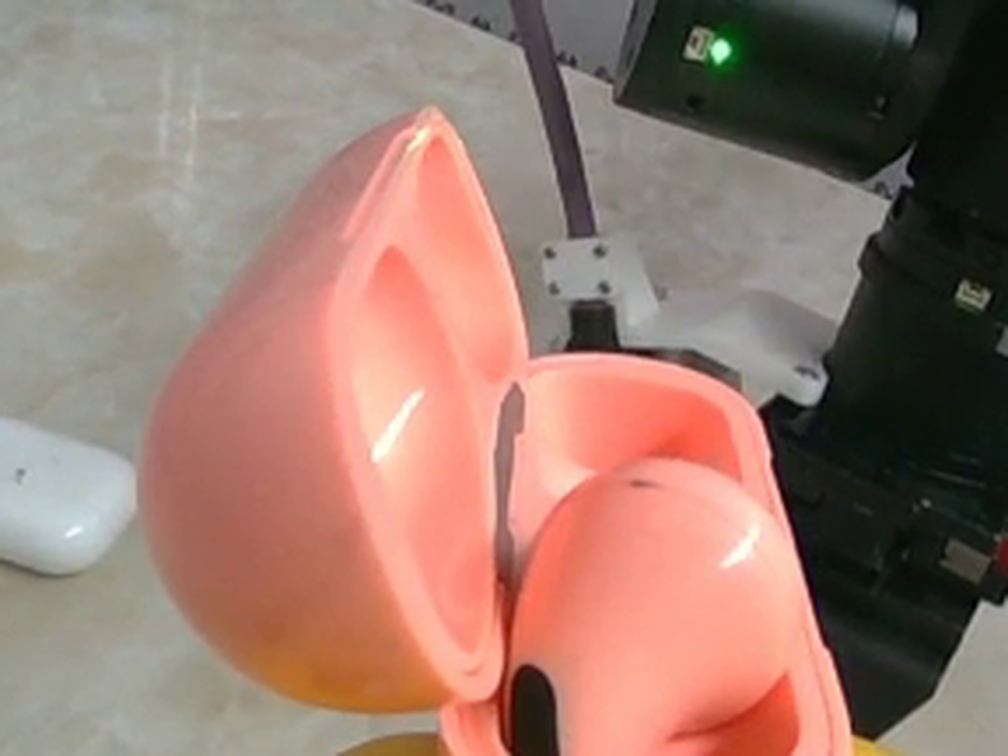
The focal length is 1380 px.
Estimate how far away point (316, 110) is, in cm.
63.9
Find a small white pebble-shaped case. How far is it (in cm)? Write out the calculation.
Location: (33, 498)
Endpoints: (0, 559), (43, 430)
Size in pixels = √((43 − 0)² + (559 − 430)²) = 136 px
Physical size ≈ 4.0 cm
Depth = focal length × physical size ÷ size in pixels = 1380 × 4.0 ÷ 136 = 40.6 cm
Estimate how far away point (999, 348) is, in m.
0.299
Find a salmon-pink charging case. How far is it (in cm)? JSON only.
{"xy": [351, 428], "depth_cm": 5.9}
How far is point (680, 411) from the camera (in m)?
0.106
